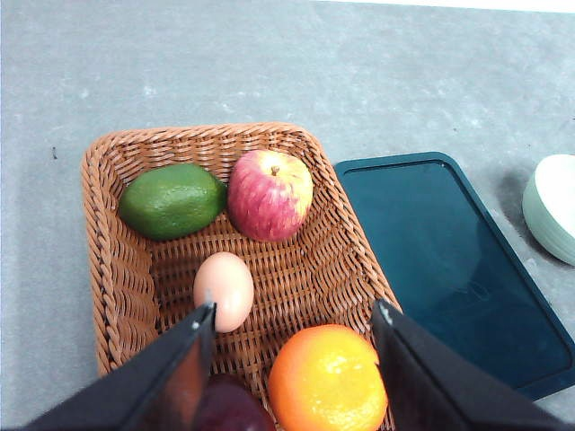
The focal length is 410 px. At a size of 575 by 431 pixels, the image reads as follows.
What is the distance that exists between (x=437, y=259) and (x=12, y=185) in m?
0.395

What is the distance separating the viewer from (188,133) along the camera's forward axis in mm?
347

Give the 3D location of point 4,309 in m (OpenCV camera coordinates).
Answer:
(-0.214, 0.069, 0.297)

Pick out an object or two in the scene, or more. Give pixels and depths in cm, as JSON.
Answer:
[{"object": "egg", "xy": [223, 289], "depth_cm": 28.8}, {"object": "dark purple fruit", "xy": [229, 409], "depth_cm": 22.9}]

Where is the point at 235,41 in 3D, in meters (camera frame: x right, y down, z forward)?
(-0.085, -0.232, 0.549)

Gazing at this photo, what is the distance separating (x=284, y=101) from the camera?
1.642 ft

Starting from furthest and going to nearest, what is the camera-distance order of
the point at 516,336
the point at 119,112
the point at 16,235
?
1. the point at 119,112
2. the point at 516,336
3. the point at 16,235

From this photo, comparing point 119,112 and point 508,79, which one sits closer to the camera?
point 119,112

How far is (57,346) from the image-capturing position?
0.290 meters

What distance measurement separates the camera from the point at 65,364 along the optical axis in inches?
11.23

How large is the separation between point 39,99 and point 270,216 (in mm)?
288

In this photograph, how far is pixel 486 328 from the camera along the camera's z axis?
372 mm

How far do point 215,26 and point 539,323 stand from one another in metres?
0.525

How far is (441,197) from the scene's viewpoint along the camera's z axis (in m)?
0.457

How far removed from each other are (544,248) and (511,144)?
0.166 metres

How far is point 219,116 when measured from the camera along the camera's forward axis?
18.08 inches

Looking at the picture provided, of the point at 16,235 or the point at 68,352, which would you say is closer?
the point at 68,352

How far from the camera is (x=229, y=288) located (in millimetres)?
289
